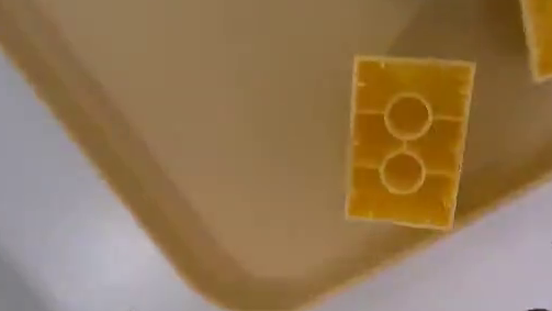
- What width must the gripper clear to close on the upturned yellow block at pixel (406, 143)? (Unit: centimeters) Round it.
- about 3 cm
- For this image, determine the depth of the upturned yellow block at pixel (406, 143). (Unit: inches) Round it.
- about 5 in
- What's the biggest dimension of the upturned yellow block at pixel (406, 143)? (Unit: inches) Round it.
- about 2 in
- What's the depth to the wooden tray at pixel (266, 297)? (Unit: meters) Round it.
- about 0.17 m
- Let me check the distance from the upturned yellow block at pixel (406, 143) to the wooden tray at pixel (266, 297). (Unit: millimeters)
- about 88 mm
